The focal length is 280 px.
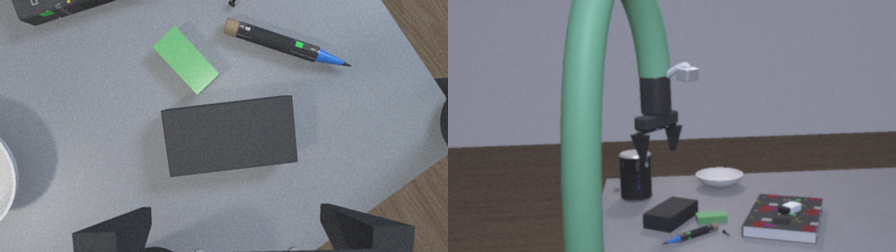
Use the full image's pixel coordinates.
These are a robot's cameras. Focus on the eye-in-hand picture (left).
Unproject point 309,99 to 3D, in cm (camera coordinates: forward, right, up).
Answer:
(29.2, 8.8, 2.7)

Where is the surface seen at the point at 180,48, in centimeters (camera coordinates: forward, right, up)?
(26.9, -4.2, 7.4)

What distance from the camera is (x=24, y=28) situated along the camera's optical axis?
0.915 feet

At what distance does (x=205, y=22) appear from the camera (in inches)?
11.07

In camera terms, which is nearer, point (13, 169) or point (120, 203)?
point (13, 169)

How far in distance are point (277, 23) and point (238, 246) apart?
0.786ft

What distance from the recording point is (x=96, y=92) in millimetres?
287

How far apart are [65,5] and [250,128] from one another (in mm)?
202

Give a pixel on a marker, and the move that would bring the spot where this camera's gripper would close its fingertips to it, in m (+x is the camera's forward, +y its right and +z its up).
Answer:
[279, 43], offset (0.107, 0.046, 0.130)

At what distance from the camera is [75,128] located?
0.29 m

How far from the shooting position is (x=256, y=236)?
1.013 ft

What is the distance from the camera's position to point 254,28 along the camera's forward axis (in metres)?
0.27

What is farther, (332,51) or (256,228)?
(256,228)

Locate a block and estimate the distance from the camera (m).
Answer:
(186, 60), 0.271 m

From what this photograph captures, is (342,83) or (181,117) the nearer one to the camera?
(181,117)

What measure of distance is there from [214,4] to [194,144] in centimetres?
14.0

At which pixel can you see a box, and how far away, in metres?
(229, 135), 0.263 metres

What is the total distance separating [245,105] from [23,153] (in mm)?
234

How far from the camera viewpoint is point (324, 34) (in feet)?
0.93

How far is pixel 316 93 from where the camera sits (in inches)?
11.48
